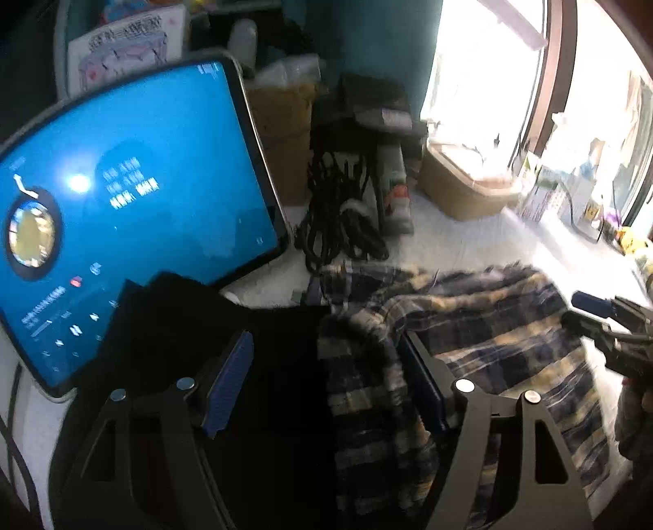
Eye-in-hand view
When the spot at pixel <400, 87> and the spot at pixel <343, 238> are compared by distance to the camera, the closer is the spot at pixel <343, 238>.
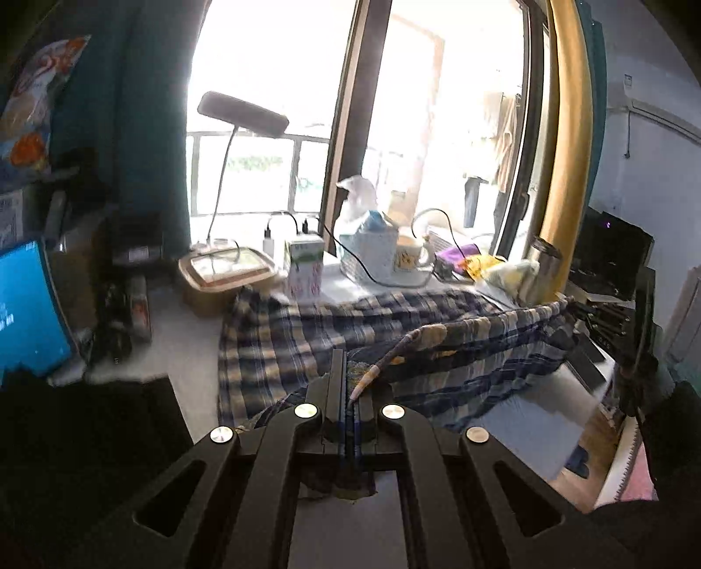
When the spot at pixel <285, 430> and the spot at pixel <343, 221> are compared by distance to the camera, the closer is the spot at pixel <285, 430>.
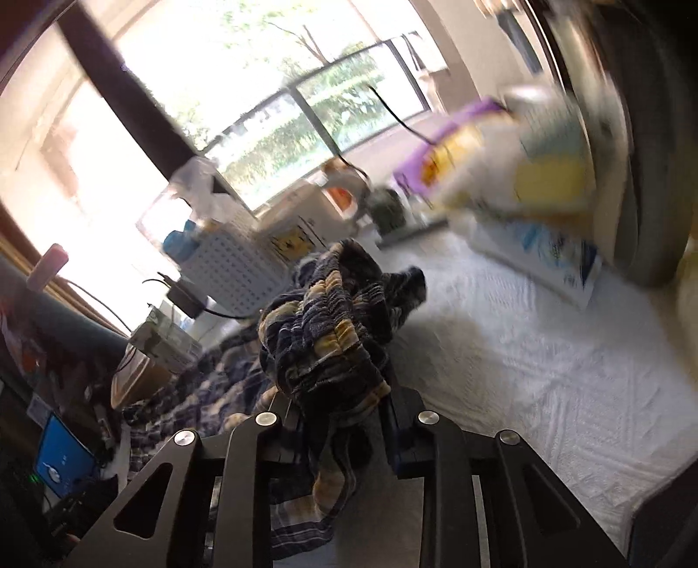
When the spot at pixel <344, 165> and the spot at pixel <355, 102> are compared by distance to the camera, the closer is the spot at pixel <344, 165>.
